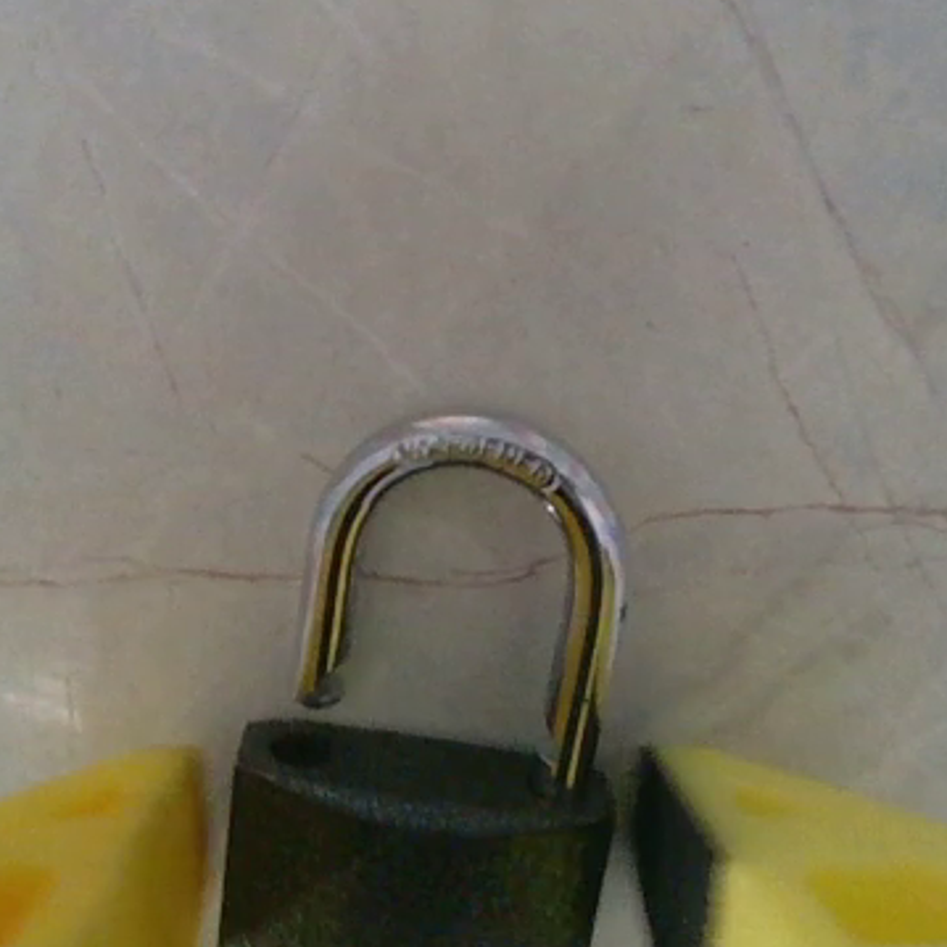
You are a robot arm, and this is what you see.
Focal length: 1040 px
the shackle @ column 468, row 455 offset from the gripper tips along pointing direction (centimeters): 0.8
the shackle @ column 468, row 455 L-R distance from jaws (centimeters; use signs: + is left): -0.4
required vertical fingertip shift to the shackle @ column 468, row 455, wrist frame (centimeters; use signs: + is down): -3.1
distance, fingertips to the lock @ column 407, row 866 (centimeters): 1.3
